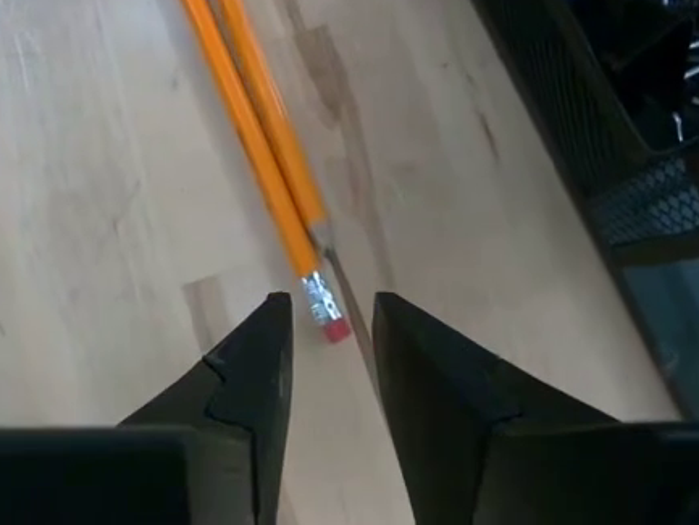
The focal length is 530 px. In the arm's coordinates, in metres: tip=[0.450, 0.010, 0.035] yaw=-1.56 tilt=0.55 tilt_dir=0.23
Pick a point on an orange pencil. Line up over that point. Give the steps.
Orange pencil: pixel (297, 243)
Going straight down, the gripper lands at: (351, 323)
Gap right in the image ~ -0.015 m
Gap up in the image ~ 0.023 m
Image right, in the arm's axes = (cos(yaw), sin(yaw)) = (cos(-1.56), sin(-1.56)) = (0.011, -1.000)
Image up, in the arm's axes = (-sin(yaw), cos(yaw)) = (1.000, 0.011)
Move = gap right * image right + gap up * image up = -0.015 * (0.011, -1.000) + 0.023 * (1.000, 0.011) = (0.023, 0.015) m
New position = tip + move = (0.450, 0.010) + (0.023, 0.015) = (0.473, 0.025) m
Distance to move = sqrt(0.023**2 + 0.015**2) = 0.027 m
Lined up before the move (within 0.02 m)? 0.027 >= 0.02, so no
